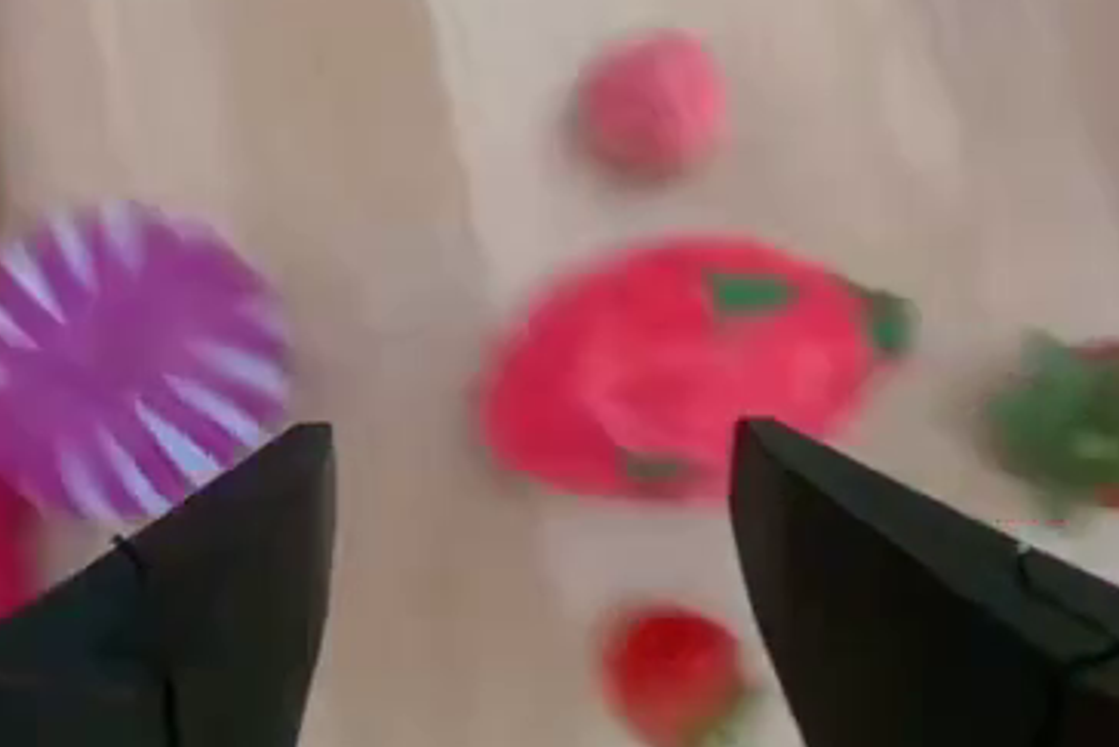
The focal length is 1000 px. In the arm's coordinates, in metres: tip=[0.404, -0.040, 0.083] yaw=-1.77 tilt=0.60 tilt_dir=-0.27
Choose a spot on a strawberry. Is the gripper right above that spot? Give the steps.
Strawberry: pixel (1111, 425)
Going straight down, the gripper lands at: (464, 492)
Error right in the image ≈ 0.118 m
Error up in the image ≈ 0.012 m
Image right, in the arm's axes = (cos(yaw), sin(yaw)) = (cos(-1.77), sin(-1.77)) = (-0.198, -0.980)
Image up, in the arm's axes = (-sin(yaw), cos(yaw)) = (0.980, -0.198)
Move = error right × image right + error up × image up = 0.118 × (-0.198, -0.980) + 0.012 × (0.980, -0.198) = (-0.012, -0.118) m
New position = tip + move = (0.404, -0.040) + (-0.012, -0.118) = (0.392, -0.158) m
Length of the move = √((-0.012)² + (-0.118)²) = 0.119 m
Lined up (within 0.02 m)? 0.119 ≥ 0.02, so no
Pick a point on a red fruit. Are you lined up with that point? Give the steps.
Red fruit: pixel (680, 687)
Going straight down, the gripper lands at: (464, 492)
Error right in the image ≈ 0.038 m
Error up in the image ≈ -0.035 m
Image right, in the arm's axes = (cos(yaw), sin(yaw)) = (cos(-1.77), sin(-1.77)) = (-0.198, -0.980)
Image up, in the arm's axes = (-sin(yaw), cos(yaw)) = (0.980, -0.198)
Move = error right × image right + error up × image up = 0.038 × (-0.198, -0.980) + (-0.035) × (0.980, -0.198) = (-0.042, -0.030) m
New position = tip + move = (0.404, -0.040) + (-0.042, -0.030) = (0.362, -0.070) m
Length of the move = √((-0.042)² + (-0.030)²) = 0.052 m
Lined up (within 0.02 m)? 0.052 ≥ 0.02, so no
